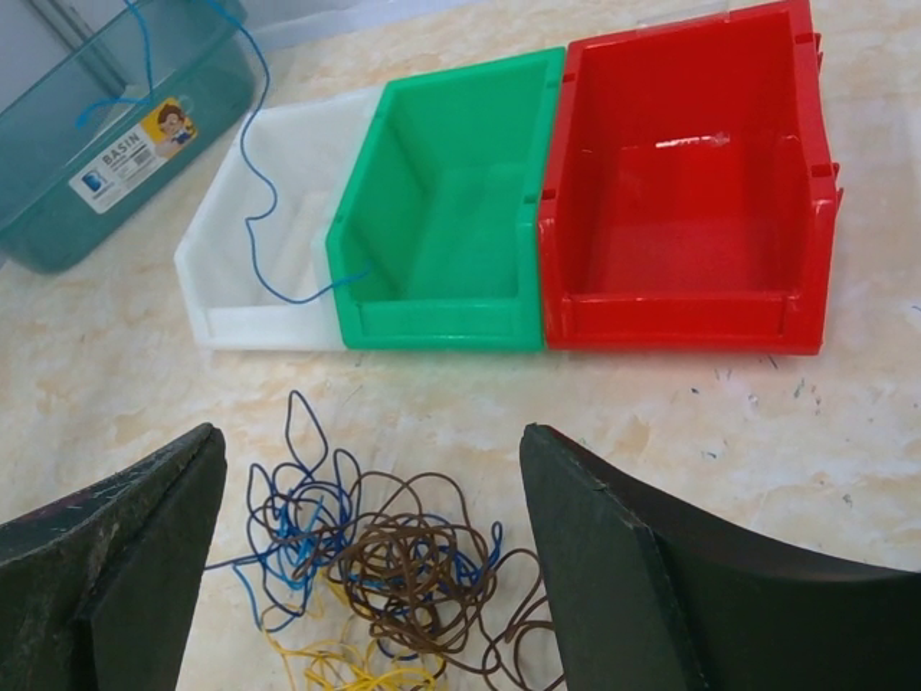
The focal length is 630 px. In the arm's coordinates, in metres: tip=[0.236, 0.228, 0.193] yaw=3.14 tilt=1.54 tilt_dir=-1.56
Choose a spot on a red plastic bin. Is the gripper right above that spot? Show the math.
Red plastic bin: at (690, 195)
Going straight down, the gripper lands at: (543, 621)
Offset right in the image: about 0.126 m
Offset up in the image: about 0.223 m
Image right, in the arm's axes = (cos(yaw), sin(yaw)) = (cos(3.14), sin(3.14)) = (-1.000, 0.002)
Image up, in the arm's axes = (-sin(yaw), cos(yaw)) = (-0.002, -1.000)
Move = offset right * image right + offset up * image up = 0.126 * (-1.000, 0.002) + 0.223 * (-0.002, -1.000) = (-0.126, -0.223) m
Target = tip + move = (0.236, 0.228) + (-0.126, -0.223) = (0.110, 0.005) m
Length of the move = sqrt((-0.126)^2 + (-0.223)^2) = 0.256 m
Lined up (within 0.02 m)? 0.256 >= 0.02, so no
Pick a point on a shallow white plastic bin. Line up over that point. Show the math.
Shallow white plastic bin: at (304, 136)
Going straight down, the gripper lands at: (543, 621)
Offset right in the image: about -0.112 m
Offset up in the image: about 0.340 m
Image right, in the arm's axes = (cos(yaw), sin(yaw)) = (cos(3.14), sin(3.14)) = (-1.000, 0.002)
Image up, in the arm's axes = (-sin(yaw), cos(yaw)) = (-0.002, -1.000)
Move = offset right * image right + offset up * image up = -0.112 * (-1.000, 0.002) + 0.340 * (-0.002, -1.000) = (0.111, -0.340) m
Target = tip + move = (0.236, 0.228) + (0.111, -0.340) = (0.347, -0.112) m
Length of the move = sqrt(0.111^2 + (-0.340)^2) = 0.358 m
Lined up already (within 0.02 m)? 0.358 >= 0.02, so no
